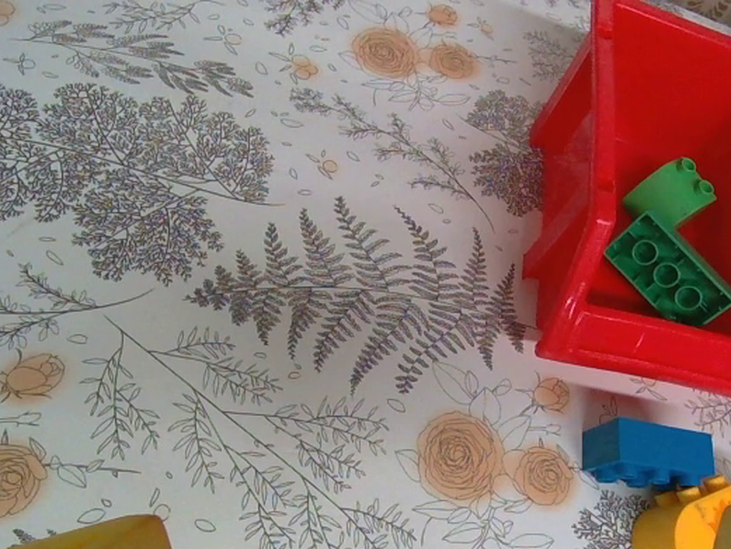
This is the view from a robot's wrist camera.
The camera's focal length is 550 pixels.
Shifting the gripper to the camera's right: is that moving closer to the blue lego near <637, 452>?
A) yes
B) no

A)

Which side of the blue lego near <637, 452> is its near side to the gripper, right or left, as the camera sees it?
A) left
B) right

A)

